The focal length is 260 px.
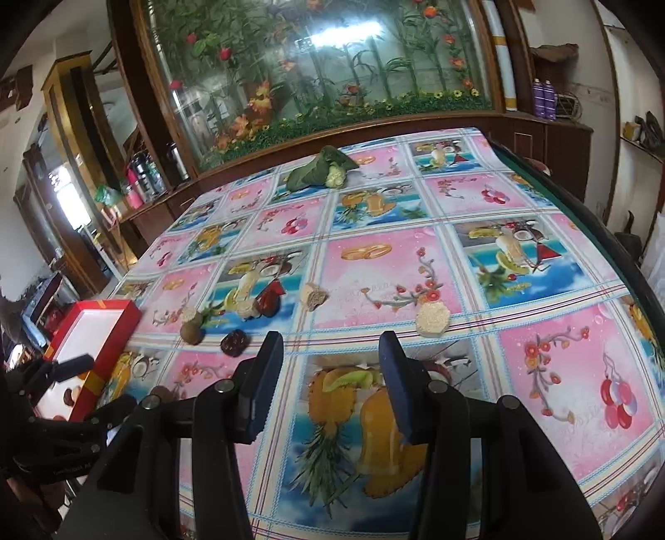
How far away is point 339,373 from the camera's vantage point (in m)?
0.170

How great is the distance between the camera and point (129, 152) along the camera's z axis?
144.3cm

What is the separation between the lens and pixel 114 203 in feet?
4.577

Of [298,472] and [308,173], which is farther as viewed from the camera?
[308,173]

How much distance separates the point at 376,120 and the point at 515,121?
73.6cm

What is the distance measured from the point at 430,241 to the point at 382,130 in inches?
41.29

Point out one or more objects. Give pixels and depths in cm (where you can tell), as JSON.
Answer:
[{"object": "glass plant display", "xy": [333, 83]}, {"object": "leafy cauliflower", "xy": [320, 172], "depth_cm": 42.3}, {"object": "date", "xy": [235, 342], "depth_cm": 20.1}, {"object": "tray", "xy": [96, 332]}]

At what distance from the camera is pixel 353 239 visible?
0.293m

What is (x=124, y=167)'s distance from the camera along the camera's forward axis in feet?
4.935

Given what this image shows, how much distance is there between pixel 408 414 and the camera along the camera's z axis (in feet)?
0.220

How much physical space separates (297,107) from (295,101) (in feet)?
0.116

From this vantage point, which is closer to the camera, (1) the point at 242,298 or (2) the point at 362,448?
(2) the point at 362,448

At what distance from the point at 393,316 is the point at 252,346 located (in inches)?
4.77

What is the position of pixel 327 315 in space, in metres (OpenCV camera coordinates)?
(-0.001, 0.035, 0.216)

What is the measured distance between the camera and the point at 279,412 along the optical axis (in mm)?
156

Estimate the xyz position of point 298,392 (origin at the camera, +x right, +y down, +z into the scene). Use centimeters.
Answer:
(-2.2, 8.3, 16.6)

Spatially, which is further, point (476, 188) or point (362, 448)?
point (476, 188)

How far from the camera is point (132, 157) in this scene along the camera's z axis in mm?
1461
